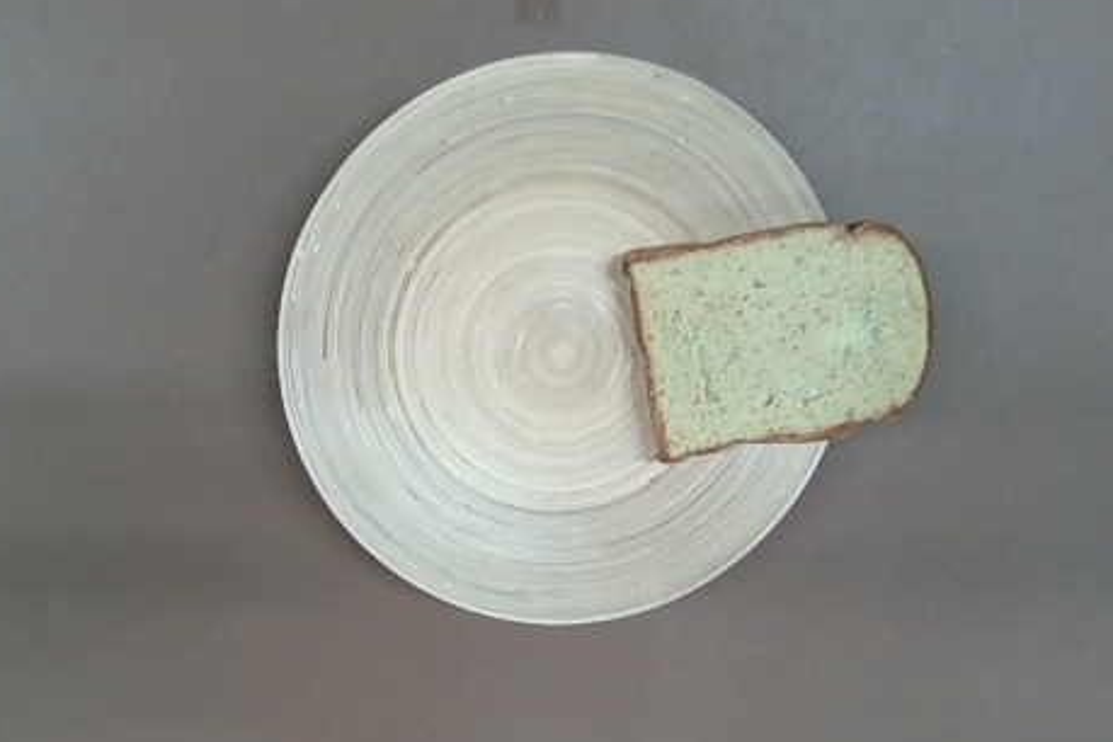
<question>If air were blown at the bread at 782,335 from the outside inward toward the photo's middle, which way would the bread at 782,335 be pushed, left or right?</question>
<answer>Left</answer>
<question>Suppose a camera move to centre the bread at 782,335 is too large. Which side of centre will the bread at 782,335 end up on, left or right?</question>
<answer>Left</answer>
